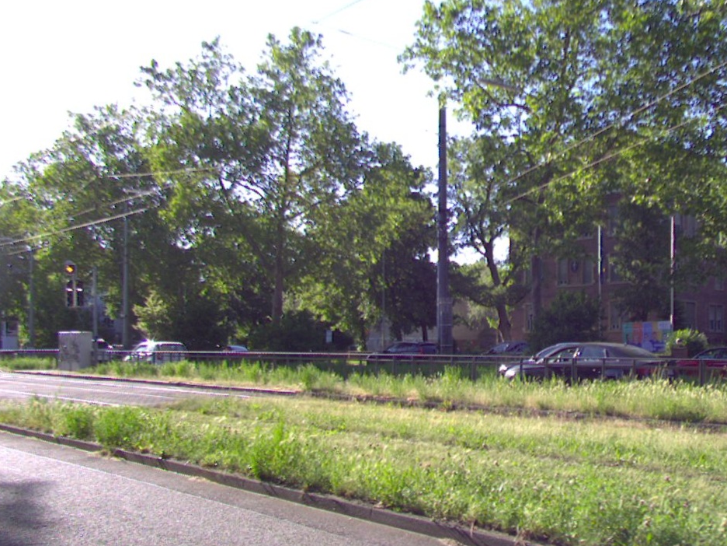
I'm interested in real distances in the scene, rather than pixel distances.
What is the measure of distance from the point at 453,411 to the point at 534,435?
5.12 metres

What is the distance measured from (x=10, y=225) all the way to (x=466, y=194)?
38212 mm

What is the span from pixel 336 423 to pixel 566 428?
3.71 metres

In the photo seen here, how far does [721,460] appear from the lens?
25.2 ft

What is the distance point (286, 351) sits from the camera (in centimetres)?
4196

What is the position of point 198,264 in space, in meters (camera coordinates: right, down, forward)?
(-10.23, -0.47, 52.40)

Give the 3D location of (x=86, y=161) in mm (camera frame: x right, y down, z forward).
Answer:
(-18605, -7302, 58520)

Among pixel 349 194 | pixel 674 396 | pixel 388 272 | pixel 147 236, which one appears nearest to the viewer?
pixel 674 396

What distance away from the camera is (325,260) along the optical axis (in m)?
41.8

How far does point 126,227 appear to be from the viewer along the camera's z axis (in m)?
53.7

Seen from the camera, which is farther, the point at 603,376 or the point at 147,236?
the point at 147,236

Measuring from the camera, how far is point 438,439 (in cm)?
1037

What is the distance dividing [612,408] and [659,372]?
1154 mm

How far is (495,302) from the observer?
65194 mm

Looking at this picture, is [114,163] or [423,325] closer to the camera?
[114,163]

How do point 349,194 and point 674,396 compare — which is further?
point 349,194

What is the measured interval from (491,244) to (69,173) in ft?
107

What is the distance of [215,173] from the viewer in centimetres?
4491

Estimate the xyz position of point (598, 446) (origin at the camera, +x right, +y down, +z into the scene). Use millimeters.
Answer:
(2839, 2033, 8968)

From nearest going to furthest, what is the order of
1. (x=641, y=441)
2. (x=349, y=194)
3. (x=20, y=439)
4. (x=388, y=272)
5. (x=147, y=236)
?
(x=641, y=441), (x=20, y=439), (x=349, y=194), (x=147, y=236), (x=388, y=272)

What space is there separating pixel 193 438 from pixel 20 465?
1.96 metres

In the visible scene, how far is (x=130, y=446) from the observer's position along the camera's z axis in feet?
34.4

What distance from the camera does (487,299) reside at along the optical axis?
214 ft
